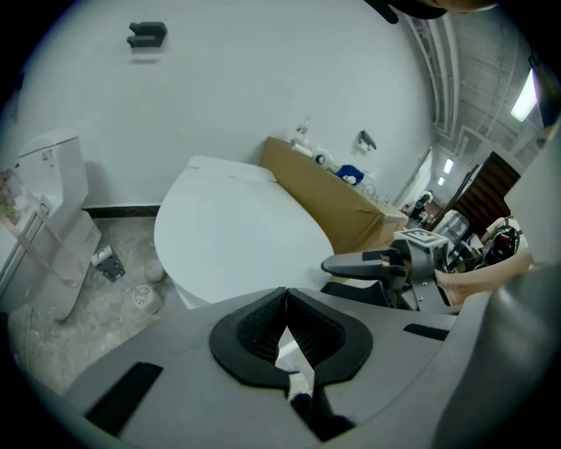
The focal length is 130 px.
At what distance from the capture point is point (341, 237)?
0.374 meters

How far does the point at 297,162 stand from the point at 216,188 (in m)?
0.344

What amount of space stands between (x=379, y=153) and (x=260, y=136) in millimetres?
1577

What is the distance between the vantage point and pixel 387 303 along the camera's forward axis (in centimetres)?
10.8

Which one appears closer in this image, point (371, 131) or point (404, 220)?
point (404, 220)

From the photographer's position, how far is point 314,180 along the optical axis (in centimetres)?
45.9

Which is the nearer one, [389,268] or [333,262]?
[389,268]

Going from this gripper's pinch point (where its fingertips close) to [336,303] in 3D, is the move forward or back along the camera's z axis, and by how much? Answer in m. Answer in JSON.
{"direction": "back", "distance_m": 0.032}

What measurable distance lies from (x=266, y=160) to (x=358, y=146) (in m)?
1.046

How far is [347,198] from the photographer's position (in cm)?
35.7

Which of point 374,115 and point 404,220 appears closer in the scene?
point 404,220

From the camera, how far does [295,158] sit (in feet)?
1.779

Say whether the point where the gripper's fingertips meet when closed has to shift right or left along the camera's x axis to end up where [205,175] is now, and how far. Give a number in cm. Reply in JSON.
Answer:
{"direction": "left", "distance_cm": 28.6}

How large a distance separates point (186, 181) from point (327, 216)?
1.509 ft

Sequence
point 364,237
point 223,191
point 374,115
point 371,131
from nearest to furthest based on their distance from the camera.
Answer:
point 364,237, point 223,191, point 374,115, point 371,131

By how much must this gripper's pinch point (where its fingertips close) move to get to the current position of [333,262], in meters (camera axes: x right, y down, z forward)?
(0.056, -0.004, 0.051)

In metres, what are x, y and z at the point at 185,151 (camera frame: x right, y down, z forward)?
(-0.555, -0.414, 0.591)

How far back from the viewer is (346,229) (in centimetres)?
36.0

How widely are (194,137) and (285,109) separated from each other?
22.34 inches

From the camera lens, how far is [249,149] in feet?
2.515

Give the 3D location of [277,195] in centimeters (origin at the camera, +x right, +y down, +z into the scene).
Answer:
(-2.5, -11.5, 51.0)

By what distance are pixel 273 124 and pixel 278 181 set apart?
1.412 feet

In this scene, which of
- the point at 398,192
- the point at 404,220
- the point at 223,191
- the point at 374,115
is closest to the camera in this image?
the point at 223,191

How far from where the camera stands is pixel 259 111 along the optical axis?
0.632 meters

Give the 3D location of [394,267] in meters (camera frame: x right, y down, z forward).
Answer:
(0.126, 0.050, 0.122)

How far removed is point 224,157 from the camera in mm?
730

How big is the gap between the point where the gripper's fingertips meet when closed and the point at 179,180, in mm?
440
